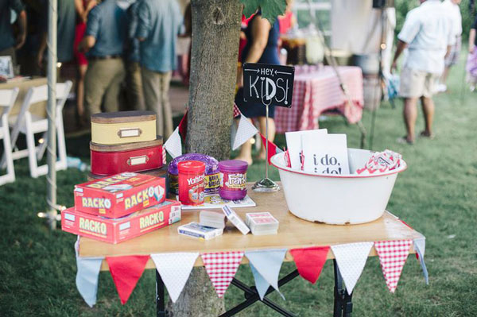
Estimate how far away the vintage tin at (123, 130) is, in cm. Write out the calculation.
Edge pixels: (90, 129), (156, 125)
Actual size: about 23.3 cm
Size in the image = sqrt((156 - 90)^2 + (129 - 125)^2) = 66 px
Focal length: about 550 px
Distance = focal length * actual size / size in the image = 550 * 23.3 / 66 = 194.2 cm
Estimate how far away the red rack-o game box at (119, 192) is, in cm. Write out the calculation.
Edge pixels: (74, 206), (165, 184)
Actual size: about 27.6 cm
Size in the image = sqrt((165 - 74)^2 + (206 - 184)^2) = 94 px
Distance = focal length * actual size / size in the image = 550 * 27.6 / 94 = 161.5 cm
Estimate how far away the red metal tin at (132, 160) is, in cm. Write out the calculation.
Edge pixels: (90, 160), (163, 155)
Actual size: about 25.9 cm
Size in the image = sqrt((163 - 90)^2 + (160 - 155)^2) = 73 px
Distance = focal length * actual size / size in the image = 550 * 25.9 / 73 = 195.1 cm
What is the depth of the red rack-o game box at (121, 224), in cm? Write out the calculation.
Edge pixels: (61, 227), (181, 218)
Actual size: about 34.9 cm
Size in the image = sqrt((181 - 61)^2 + (227 - 218)^2) = 120 px
Distance = focal length * actual size / size in the image = 550 * 34.9 / 120 = 160.0 cm
